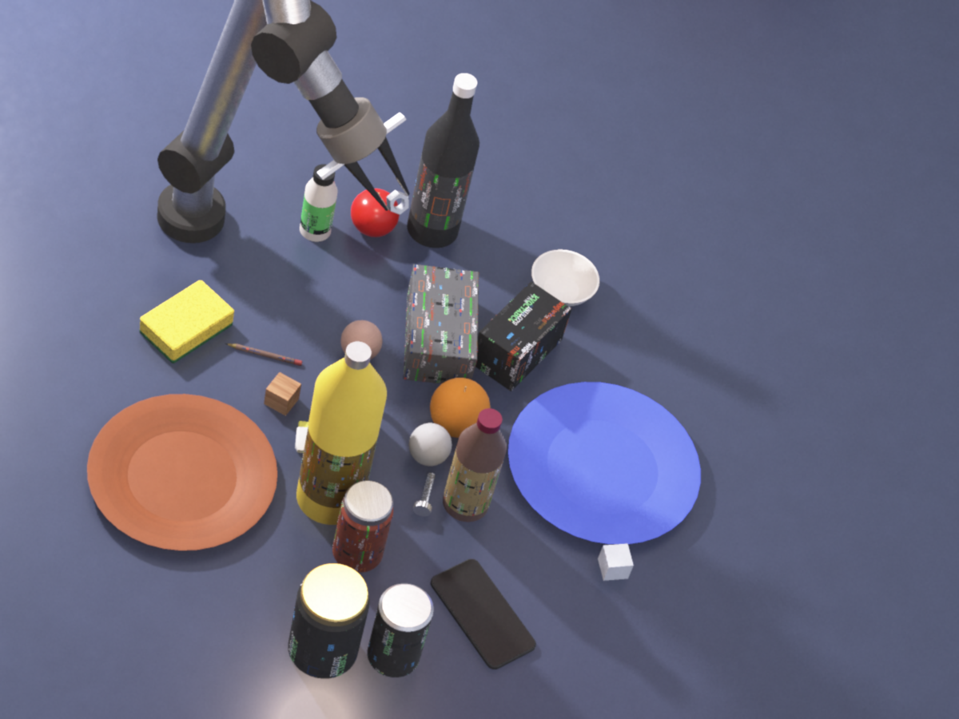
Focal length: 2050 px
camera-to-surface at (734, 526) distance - 2.8 m.
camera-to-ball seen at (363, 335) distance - 2.8 m.
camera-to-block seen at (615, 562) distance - 2.6 m.
